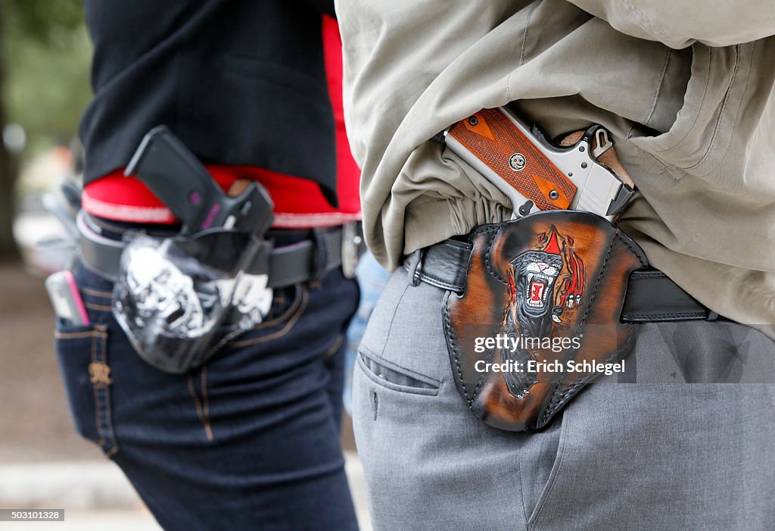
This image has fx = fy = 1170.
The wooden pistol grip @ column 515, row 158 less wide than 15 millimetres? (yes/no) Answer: no
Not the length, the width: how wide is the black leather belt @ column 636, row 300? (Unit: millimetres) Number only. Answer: 35
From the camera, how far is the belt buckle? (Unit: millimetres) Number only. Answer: 1250
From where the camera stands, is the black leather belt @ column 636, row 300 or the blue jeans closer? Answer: black leather belt
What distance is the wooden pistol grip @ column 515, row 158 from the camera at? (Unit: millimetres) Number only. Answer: 868
